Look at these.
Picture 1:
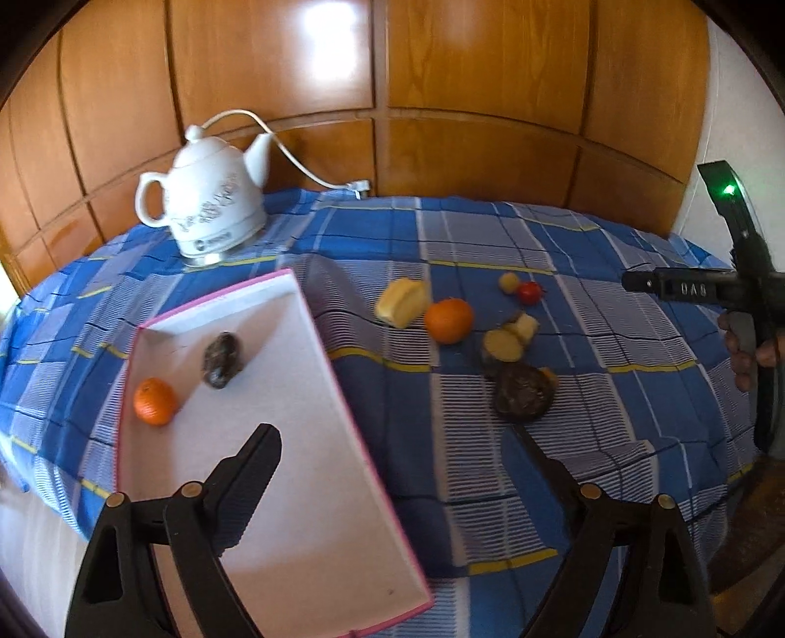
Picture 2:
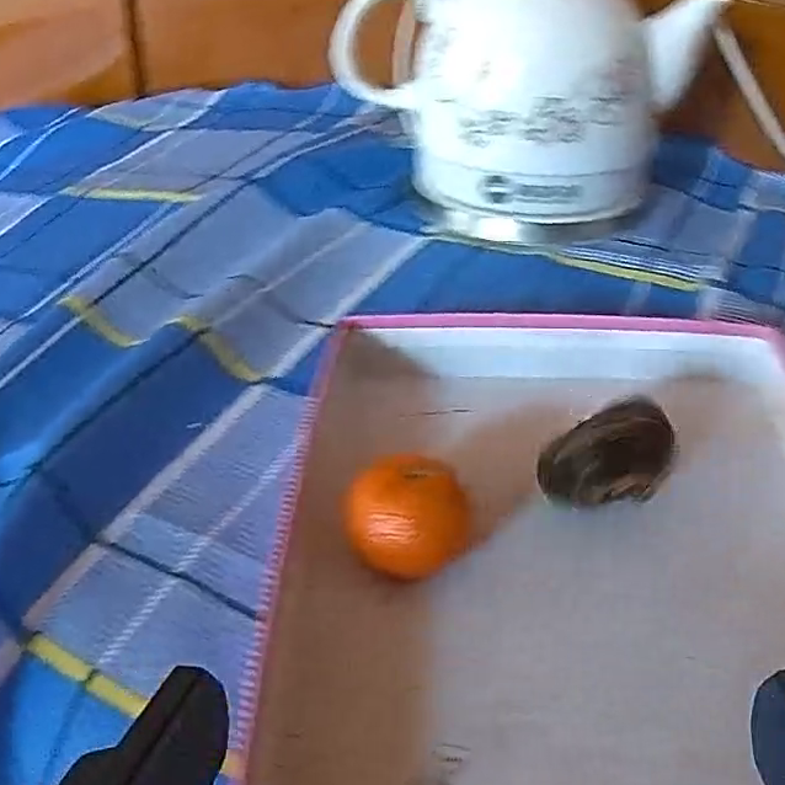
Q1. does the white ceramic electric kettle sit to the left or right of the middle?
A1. right

